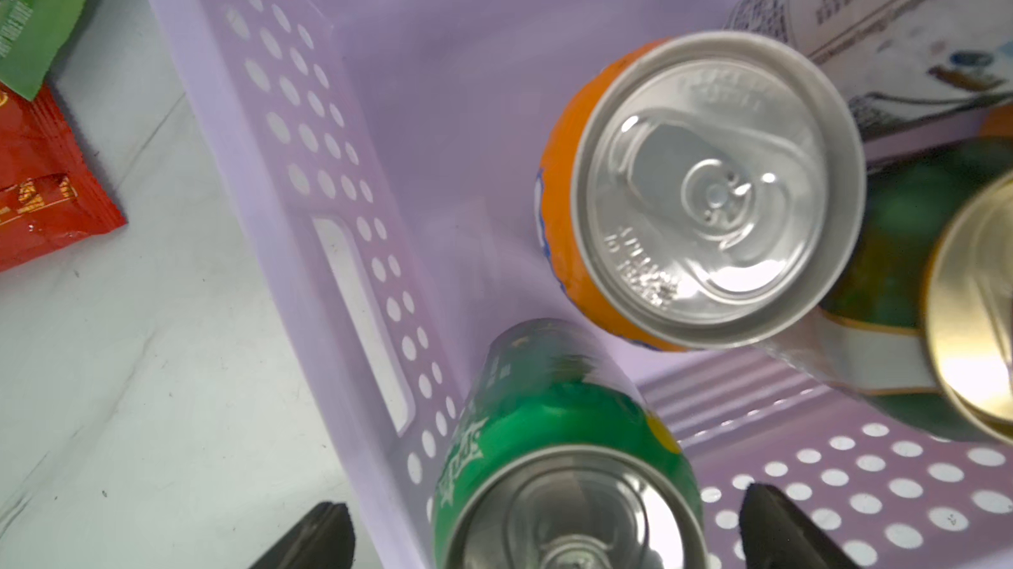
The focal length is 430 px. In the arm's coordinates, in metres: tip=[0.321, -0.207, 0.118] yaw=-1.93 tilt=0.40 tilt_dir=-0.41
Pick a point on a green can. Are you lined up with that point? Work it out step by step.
Green can: at (570, 551)
Going straight down, the gripper lands at: (516, 514)
Gap right in the picture: about 0.011 m
Gap up in the picture: about 0.000 m
Picture right, in the arm's axes = (cos(yaw), sin(yaw)) = (cos(-1.93), sin(-1.93)) = (-0.352, -0.936)
Picture up, in the arm's axes = (-sin(yaw), cos(yaw)) = (0.936, -0.352)
Move = gap right * picture right + gap up * picture up = 0.011 * (-0.352, -0.936) + 0.000 * (0.936, -0.352) = (-0.004, -0.010) m
Target = tip + move = (0.321, -0.207) + (-0.004, -0.010) = (0.317, -0.217) m
Distance to move = sqrt((-0.004)^2 + (-0.010)^2) = 0.011 m
Lined up (within 0.02 m)? 0.011 < 0.02, so yes
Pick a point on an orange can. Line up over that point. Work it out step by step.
Orange can: at (716, 188)
Going straight down, the gripper lands at: (516, 514)
Gap right in the picture: about 0.037 m
Gap up in the picture: about 0.065 m
Picture right, in the arm's axes = (cos(yaw), sin(yaw)) = (cos(-1.93), sin(-1.93)) = (-0.352, -0.936)
Picture up, in the arm's axes = (-sin(yaw), cos(yaw)) = (0.936, -0.352)
Move = gap right * picture right + gap up * picture up = 0.037 * (-0.352, -0.936) + 0.065 * (0.936, -0.352) = (0.048, -0.058) m
Target = tip + move = (0.321, -0.207) + (0.048, -0.058) = (0.369, -0.265) m
Distance to move = sqrt(0.048^2 + (-0.058)^2) = 0.075 m
Lined up before moving (within 0.02 m)? 0.075 >= 0.02, so no
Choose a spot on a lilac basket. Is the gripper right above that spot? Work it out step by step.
Lilac basket: at (299, 110)
Going straight down, the gripper lands at: (516, 514)
Gap right in the picture: about -0.067 m
Gap up in the picture: about 0.096 m
Picture right, in the arm's axes = (cos(yaw), sin(yaw)) = (cos(-1.93), sin(-1.93)) = (-0.352, -0.936)
Picture up, in the arm's axes = (-sin(yaw), cos(yaw)) = (0.936, -0.352)
Move = gap right * picture right + gap up * picture up = -0.067 * (-0.352, -0.936) + 0.096 * (0.936, -0.352) = (0.113, 0.029) m
Target = tip + move = (0.321, -0.207) + (0.113, 0.029) = (0.434, -0.178) m
Distance to move = sqrt(0.113^2 + 0.029^2) = 0.117 m
Lined up (within 0.02 m)? 0.117 >= 0.02, so no
